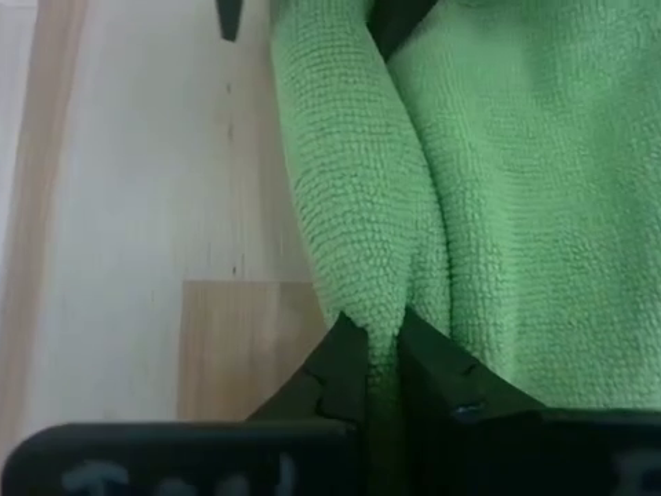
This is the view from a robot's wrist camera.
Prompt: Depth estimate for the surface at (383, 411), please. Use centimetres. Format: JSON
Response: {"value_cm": 9.2}

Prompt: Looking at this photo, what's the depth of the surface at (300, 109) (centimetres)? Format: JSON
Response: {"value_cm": 10.5}

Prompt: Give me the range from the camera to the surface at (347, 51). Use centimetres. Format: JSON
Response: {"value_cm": 10.7}

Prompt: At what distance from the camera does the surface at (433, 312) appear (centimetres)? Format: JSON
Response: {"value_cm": 10.5}

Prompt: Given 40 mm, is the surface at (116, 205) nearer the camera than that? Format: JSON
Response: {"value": false}

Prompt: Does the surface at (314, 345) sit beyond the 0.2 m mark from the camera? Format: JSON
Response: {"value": false}

